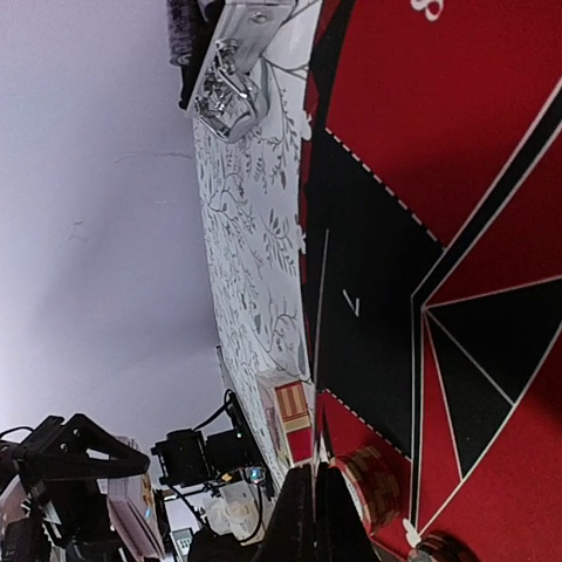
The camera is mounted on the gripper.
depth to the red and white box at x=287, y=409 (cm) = 26.4
